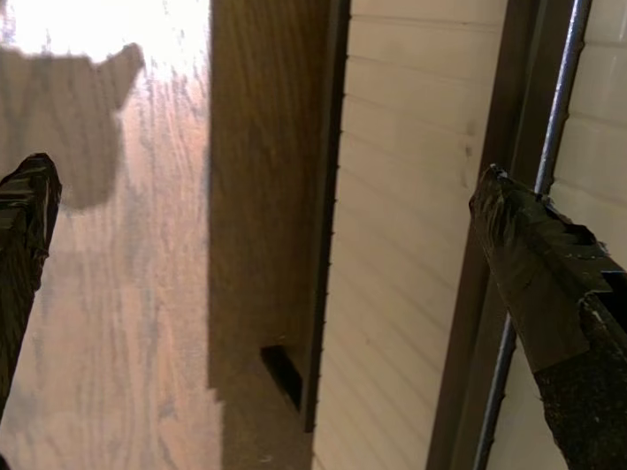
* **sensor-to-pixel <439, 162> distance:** 0.24 m.
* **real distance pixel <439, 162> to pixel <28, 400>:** 0.38 m.
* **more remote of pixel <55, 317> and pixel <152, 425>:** Pixel <152, 425>.
